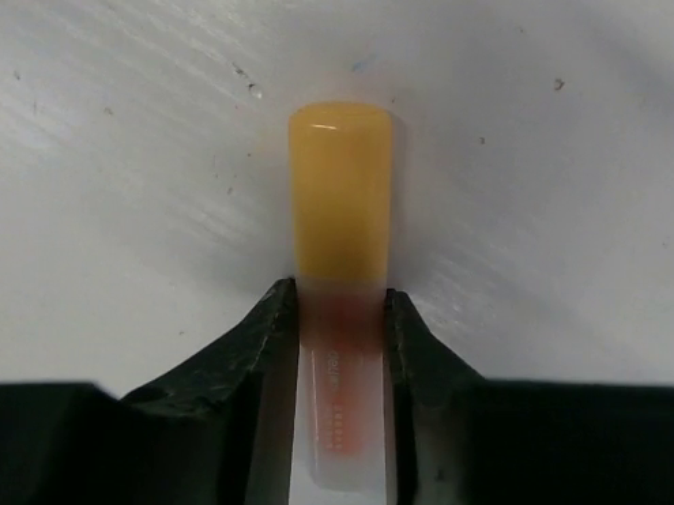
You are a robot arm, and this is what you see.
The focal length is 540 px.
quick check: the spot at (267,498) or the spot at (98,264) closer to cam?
spot at (267,498)
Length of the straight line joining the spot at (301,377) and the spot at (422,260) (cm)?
5.1
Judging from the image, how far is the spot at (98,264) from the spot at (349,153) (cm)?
7.6
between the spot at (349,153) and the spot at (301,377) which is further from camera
spot at (301,377)
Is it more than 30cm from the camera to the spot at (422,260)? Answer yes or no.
No
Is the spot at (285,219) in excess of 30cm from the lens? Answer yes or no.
No
